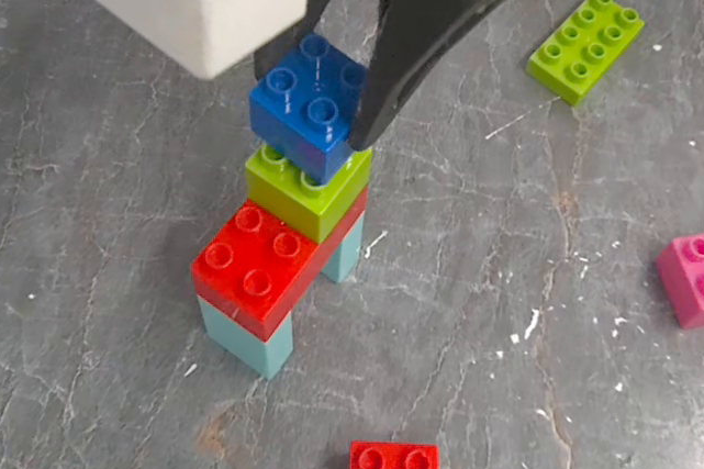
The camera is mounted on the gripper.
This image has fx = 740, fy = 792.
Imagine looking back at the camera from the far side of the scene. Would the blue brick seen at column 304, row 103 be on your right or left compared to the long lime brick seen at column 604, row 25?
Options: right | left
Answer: right
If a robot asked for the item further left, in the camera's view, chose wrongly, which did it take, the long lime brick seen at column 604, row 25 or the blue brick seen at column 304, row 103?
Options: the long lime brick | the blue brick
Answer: the long lime brick
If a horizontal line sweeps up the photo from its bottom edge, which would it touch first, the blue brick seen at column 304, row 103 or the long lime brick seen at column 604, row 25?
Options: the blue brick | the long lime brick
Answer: the blue brick
